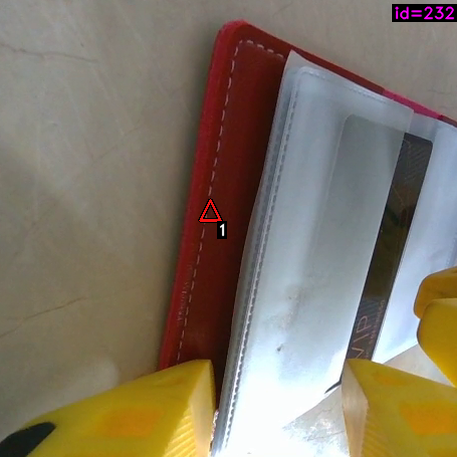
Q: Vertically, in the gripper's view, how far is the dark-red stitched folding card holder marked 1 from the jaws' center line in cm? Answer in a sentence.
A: The vertical component of the dark-red stitched folding card holder marked 1's offset from the gripper axis, in the wrist image, is 4.2 centimetres up.
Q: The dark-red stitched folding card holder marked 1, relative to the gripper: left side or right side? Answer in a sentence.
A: For alignment with the dark-red stitched folding card holder marked 1, the direction of travel is left.
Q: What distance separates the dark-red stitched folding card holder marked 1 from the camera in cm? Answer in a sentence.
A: The camera sees the dark-red stitched folding card holder marked 1 at a depth of 7.9 centimetres.
